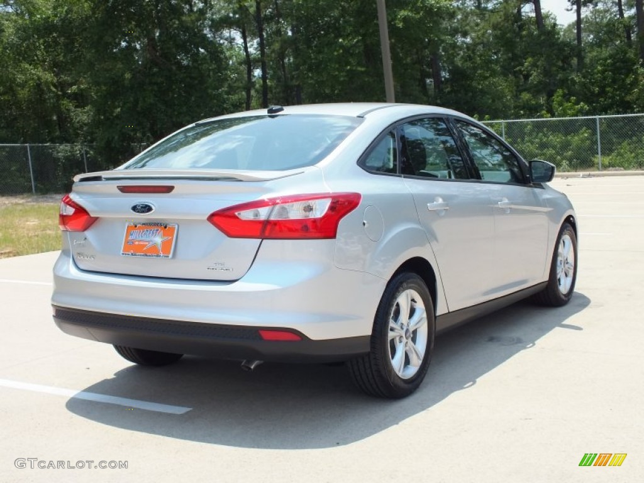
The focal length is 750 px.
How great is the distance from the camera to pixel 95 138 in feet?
108

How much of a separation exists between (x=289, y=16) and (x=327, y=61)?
13.0ft

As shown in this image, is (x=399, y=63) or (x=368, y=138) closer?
(x=368, y=138)

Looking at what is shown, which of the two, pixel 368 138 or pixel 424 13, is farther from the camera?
pixel 424 13

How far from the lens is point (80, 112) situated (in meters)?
36.7

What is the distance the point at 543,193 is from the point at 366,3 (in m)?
33.0

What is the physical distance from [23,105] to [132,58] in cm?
731

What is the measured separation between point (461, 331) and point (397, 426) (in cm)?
224

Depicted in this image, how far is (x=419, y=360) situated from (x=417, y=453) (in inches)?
36.9

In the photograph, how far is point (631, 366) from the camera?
4.81 metres

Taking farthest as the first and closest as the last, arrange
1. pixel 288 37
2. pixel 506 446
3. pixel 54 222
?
1. pixel 288 37
2. pixel 54 222
3. pixel 506 446

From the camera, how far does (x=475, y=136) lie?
5.68 meters

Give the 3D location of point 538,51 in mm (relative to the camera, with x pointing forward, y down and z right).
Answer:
(43031, -10915, 12431)

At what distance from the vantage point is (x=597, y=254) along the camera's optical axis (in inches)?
368

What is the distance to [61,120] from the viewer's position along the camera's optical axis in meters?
36.9

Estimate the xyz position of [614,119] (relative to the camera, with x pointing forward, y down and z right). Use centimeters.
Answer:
(2639, -428, 1030)

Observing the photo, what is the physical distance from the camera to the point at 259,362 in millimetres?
3947

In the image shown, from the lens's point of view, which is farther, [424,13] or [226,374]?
[424,13]

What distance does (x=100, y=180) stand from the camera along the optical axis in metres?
4.33

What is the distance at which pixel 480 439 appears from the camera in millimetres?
3680

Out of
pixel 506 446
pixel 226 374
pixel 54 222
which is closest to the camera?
pixel 506 446

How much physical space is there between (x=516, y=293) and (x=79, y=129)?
34.5m

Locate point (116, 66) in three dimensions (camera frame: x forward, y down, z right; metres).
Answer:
(29.97, -6.97, -8.20)
